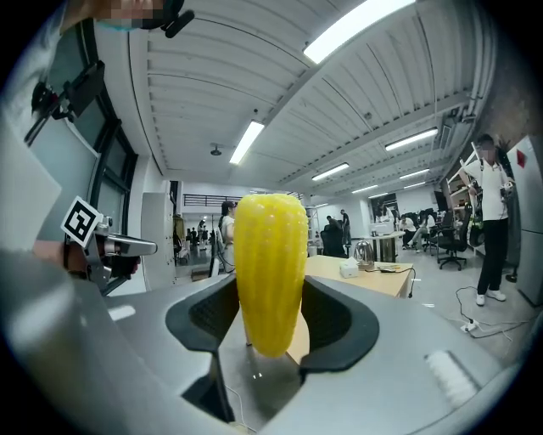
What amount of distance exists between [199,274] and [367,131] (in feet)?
16.586

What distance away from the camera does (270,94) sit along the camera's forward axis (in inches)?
54.42

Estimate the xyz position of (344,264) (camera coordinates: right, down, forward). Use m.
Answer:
(0.478, 0.352, 0.760)

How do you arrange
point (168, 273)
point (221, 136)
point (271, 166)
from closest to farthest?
1. point (168, 273)
2. point (221, 136)
3. point (271, 166)

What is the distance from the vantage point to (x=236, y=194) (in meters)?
5.940

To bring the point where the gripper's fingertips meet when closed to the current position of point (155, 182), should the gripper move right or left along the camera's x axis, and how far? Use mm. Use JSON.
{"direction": "left", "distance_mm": 2772}

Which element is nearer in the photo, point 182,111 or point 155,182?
point 182,111

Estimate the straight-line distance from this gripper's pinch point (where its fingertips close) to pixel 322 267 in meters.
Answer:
1.093

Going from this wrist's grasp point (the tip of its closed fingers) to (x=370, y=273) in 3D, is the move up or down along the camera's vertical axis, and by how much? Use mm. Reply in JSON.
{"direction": "down", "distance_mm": 349}

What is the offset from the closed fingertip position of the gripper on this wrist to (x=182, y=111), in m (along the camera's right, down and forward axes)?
(-1.333, -1.550, 1.275)

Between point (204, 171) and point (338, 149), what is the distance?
11.889 ft

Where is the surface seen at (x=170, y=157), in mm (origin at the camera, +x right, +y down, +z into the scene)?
(-2379, -1276, 2404)

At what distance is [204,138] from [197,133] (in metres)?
0.166

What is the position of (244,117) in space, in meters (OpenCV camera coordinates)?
(-0.447, -1.512, 1.759)

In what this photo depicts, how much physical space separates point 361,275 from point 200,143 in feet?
10.066

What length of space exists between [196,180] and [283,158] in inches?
99.18

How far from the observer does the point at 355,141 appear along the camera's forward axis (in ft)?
7.659

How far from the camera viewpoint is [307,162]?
3424mm

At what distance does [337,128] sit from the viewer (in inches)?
81.90

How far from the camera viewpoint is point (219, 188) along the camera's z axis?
568.6 cm

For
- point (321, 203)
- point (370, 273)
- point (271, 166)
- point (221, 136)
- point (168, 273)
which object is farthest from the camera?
point (321, 203)

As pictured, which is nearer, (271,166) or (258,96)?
(258,96)

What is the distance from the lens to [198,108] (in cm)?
140.8

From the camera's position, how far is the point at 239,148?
200.8cm

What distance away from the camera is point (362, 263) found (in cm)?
75.8

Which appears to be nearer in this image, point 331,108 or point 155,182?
point 331,108

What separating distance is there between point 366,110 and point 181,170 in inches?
175.08
